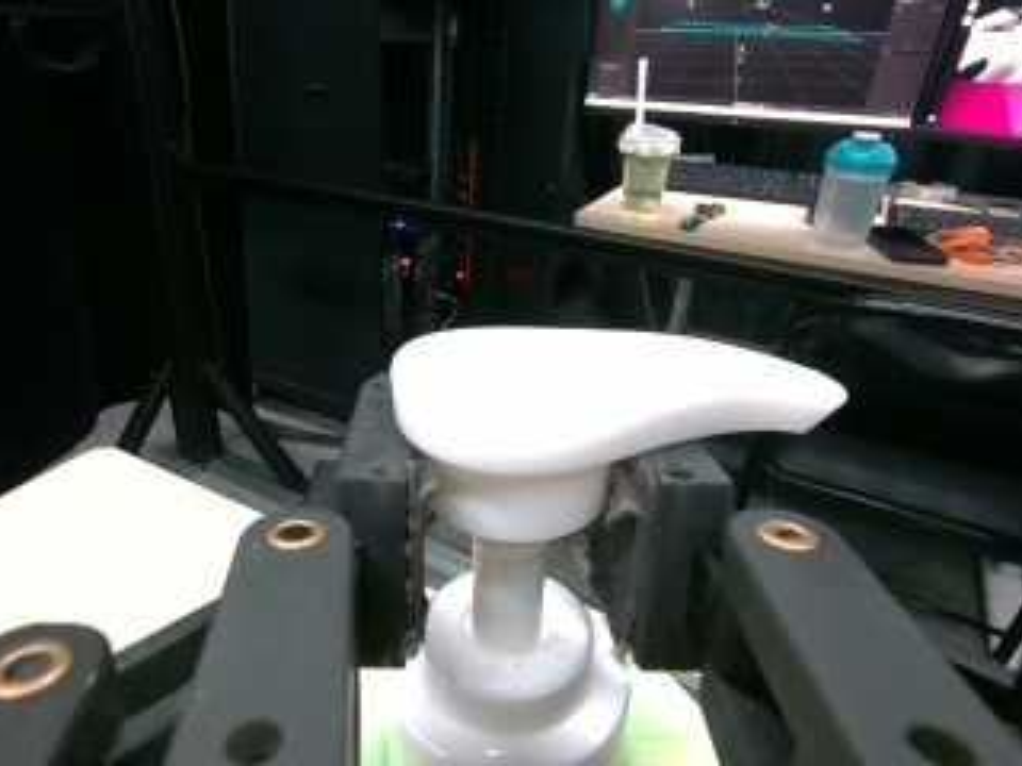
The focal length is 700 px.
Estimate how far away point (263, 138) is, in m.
1.574
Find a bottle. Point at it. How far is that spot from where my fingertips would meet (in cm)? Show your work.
Where the fingertips would meet: pixel (497, 423), depth ≈ 11.2 cm
Bottle: pixel (860, 161), depth ≈ 95.4 cm
Forward = object depth - fingertip depth = 95.4 - 11.2 = 84.2 cm
Right of the fingertips ≈ 57.0 cm
Down from the fingertips ≈ -31.3 cm
Distance = √(forward² + right² + down²) = √(84.2² + 57.0² + (-31.3)²) = 106.4 cm
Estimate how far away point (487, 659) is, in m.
0.104
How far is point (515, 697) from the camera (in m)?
0.097
